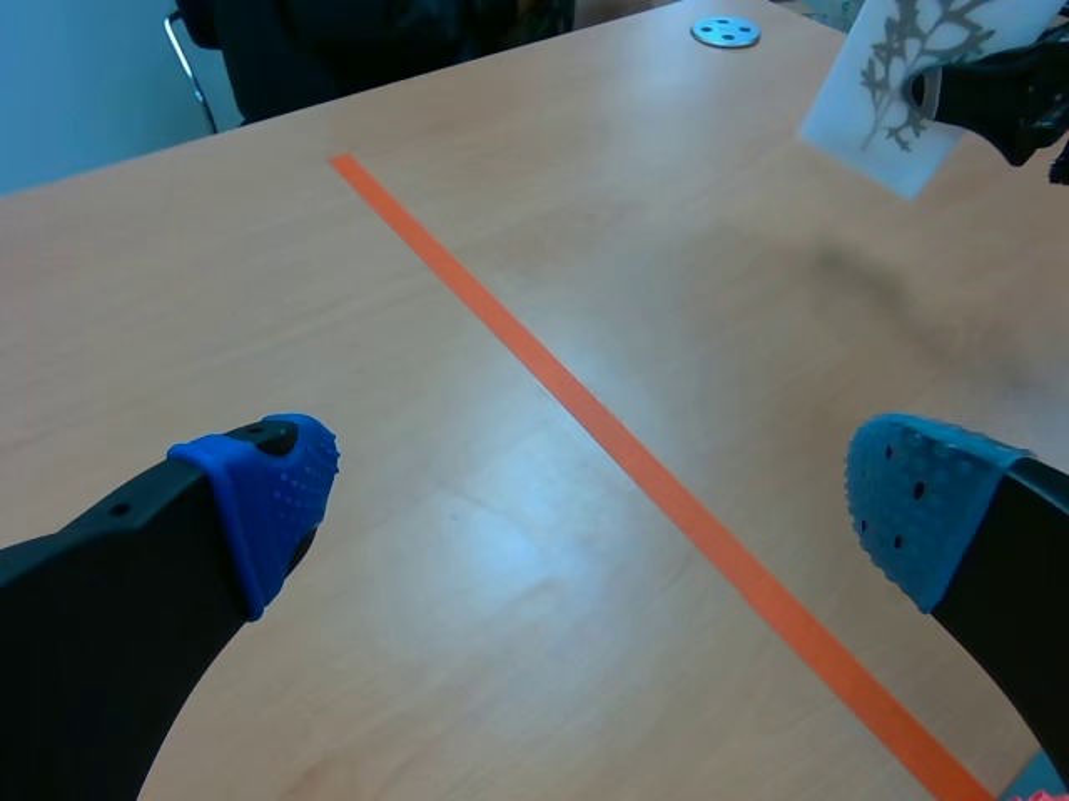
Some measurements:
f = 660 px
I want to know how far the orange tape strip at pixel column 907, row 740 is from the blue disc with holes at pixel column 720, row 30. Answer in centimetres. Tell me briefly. roughly 73.3 cm
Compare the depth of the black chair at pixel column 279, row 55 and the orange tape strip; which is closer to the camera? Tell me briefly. The orange tape strip is closer.
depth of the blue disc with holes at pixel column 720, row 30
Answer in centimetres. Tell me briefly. It's about 73.3 cm away.
